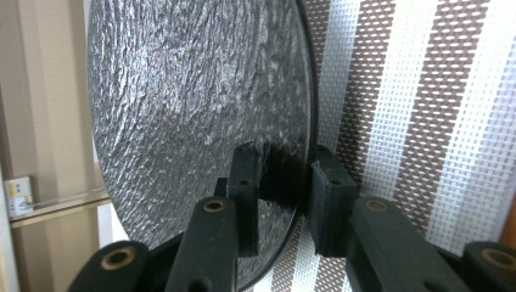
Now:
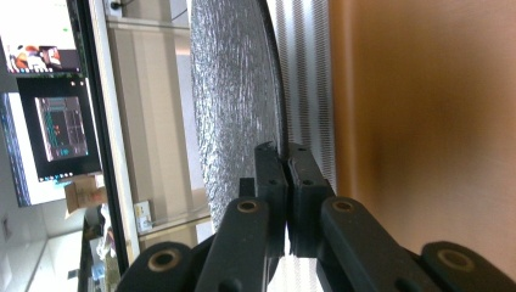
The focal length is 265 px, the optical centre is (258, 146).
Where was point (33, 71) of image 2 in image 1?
out of view
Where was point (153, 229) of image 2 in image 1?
[35, 212]
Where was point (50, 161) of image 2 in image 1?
out of view
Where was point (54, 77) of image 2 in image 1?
out of view
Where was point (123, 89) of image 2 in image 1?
out of view
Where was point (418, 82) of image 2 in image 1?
out of view
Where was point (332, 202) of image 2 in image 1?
on the gripper
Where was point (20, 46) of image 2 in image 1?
out of view
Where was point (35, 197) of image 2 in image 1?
out of view
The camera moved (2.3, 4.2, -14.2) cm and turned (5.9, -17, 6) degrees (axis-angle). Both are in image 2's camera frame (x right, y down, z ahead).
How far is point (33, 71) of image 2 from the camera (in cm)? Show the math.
In image 1: out of view, so can't triangulate
Depth ≈ 162.5 cm
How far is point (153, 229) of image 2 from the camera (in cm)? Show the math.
In image 1: (35, 212)
Lens distortion: small
Corrected for the turn = (35, 212) rotated by (-5.9, 17, -6) degrees = (148, 244)
Disparity in y = 244 − 229 = 15 px
Pixels from centre = 244 − 146 = 98 px
Depth = (focal length × move down − pixels from centre × move ahead) / disparity = (265 × 4.2 − 98 × (-14.2)) / 15 = (1113 − (-1391.6)) / 15 = 2504.6 / 15 = 167.0 cm
